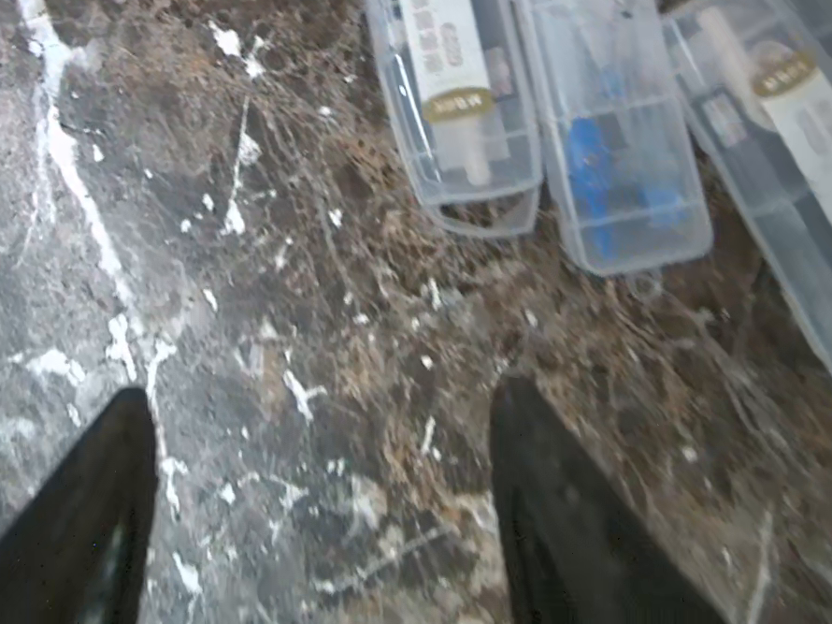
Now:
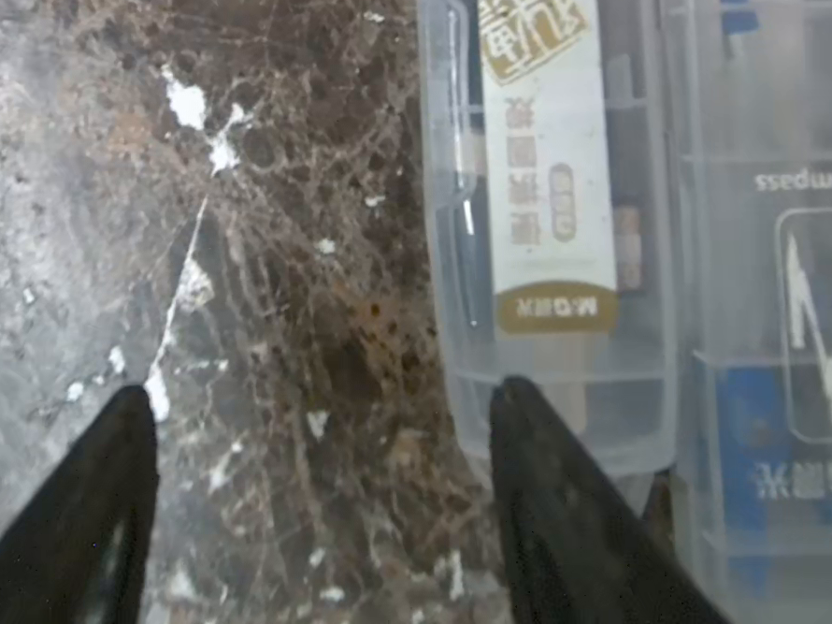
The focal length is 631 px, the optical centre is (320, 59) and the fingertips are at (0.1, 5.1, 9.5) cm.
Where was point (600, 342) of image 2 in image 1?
[487, 119]
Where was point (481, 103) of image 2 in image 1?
out of view
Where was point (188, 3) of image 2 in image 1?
out of view
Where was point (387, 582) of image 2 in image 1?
[393, 306]
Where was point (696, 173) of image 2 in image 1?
[528, 16]
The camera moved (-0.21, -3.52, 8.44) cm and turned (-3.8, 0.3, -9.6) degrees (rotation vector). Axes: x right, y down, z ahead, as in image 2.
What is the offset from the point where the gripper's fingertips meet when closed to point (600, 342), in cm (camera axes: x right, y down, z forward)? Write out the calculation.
In image 1: (487, 119)
Lens distortion: small
Without the rotation = (487, 119) rotated by (3.8, -0.3, 9.6) degrees = (474, 104)
Shift in y = 104 − 342 = -238 px
Pixels from centre = 104 − 59 = 45 px
Depth = (focal length × move down − pixels from centre × move ahead) ÷ shift = (631 × (-3.52) − 45 × 8.44) ÷ (-238) = (-2221.12 − 379.8) ÷ (-238) = -2600.92 ÷ (-238) = 10.9 cm
Right of the camera ≈ 4.9 cm
Down from the camera ≈ 4.6 cm
From the fingertips = (right, down, depth) − fingertips = (4.9, 4.6, 10.9) − (0.1, 5.1, 9.5) = (4.8, -0.5, 1.4) cm
Between the fingers? maybe
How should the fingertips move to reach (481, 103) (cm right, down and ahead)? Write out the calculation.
In image 1: out of view, so can't triangulate
Estimated depth ≈ 11.8 cm
Right of the camera = (x − centre x) × depth ÷ focal length = (481 − 320) × 11.8 ÷ 631 = 3.0 cm
Down from the camera = (y − centre y) × depth ÷ focal length = (103 − 59) × 11.8 ÷ 631 = 0.8 cm
From the fingertips = (right, down, depth) − fingertips = (3.0, 0.8, 11.8) − (0.1, 5.1, 9.5) = (2.9, -4.3, 2.3) cm
Between the fingers? no
